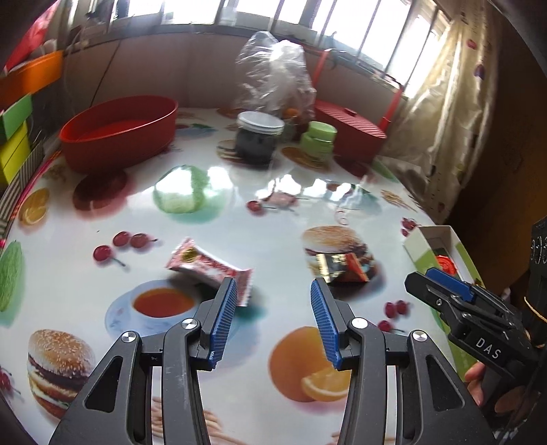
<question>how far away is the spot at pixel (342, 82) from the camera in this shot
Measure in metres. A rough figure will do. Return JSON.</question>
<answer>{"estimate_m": 0.48}</answer>
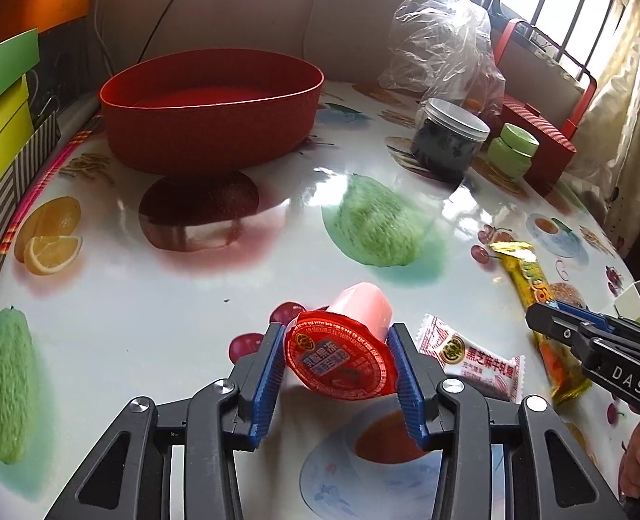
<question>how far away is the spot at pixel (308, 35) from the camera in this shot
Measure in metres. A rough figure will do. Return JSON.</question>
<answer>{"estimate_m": 0.35}</answer>
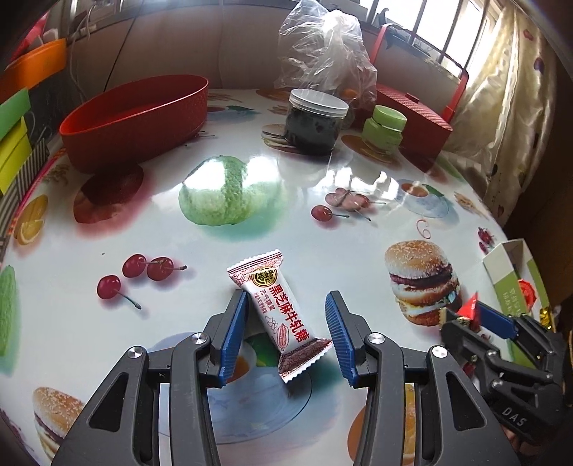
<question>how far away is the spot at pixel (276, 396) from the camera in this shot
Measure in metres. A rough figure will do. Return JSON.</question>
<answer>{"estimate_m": 0.10}</answer>
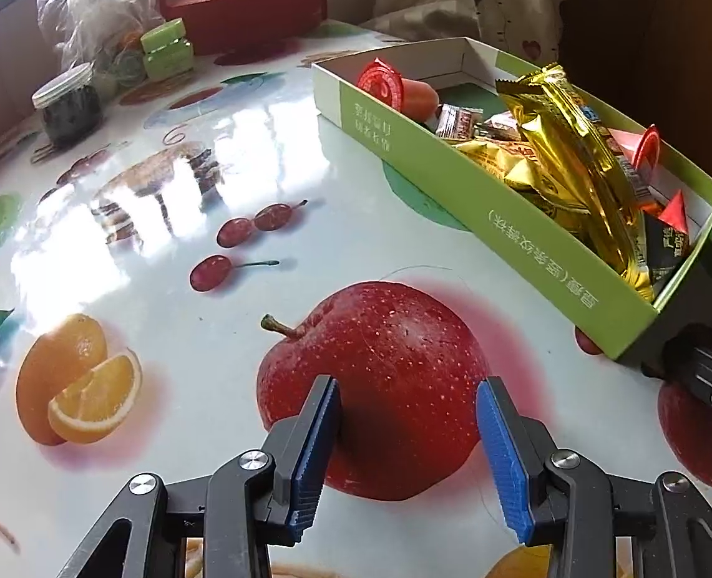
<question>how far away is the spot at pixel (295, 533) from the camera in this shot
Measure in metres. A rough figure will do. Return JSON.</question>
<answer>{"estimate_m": 0.07}</answer>
